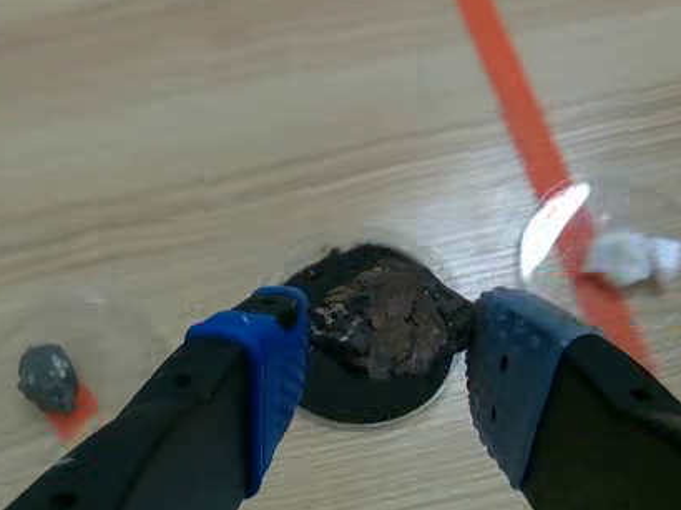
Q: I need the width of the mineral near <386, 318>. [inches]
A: 1.0 inches
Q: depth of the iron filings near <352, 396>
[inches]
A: 10.8 inches
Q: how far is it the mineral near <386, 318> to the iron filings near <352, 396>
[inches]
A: 5.4 inches
